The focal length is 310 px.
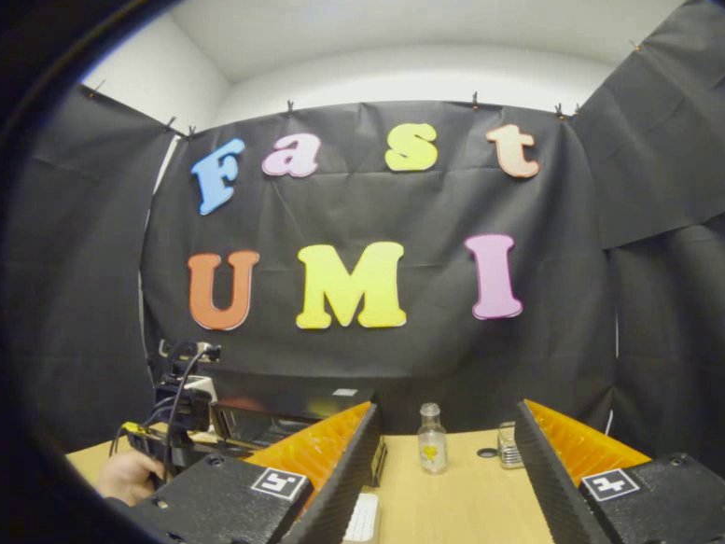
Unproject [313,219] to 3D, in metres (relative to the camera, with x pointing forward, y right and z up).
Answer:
(1.046, -0.182, 0.208)

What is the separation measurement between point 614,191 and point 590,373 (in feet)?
2.286

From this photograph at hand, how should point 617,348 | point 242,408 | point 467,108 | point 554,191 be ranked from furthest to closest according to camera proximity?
point 467,108, point 554,191, point 617,348, point 242,408

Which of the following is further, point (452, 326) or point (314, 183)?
point (314, 183)

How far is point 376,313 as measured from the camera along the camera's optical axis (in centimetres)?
92.5

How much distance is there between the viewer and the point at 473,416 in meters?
0.778

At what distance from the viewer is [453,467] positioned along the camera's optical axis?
526 millimetres

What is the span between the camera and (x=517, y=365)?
2.583 ft

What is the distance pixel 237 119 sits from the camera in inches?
45.17

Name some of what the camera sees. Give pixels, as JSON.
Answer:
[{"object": "tabletop", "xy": [453, 518]}]

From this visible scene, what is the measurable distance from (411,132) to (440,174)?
0.850 feet

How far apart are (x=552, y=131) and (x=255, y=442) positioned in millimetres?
1572

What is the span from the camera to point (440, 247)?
925mm

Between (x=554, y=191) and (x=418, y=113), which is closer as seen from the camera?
(x=554, y=191)

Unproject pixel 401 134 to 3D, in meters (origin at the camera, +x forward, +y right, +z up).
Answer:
(1.072, 0.120, 0.618)

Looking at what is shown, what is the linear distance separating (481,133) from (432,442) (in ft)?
3.896

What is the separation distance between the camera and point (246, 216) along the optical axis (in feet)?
3.437

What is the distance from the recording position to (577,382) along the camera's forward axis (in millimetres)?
712
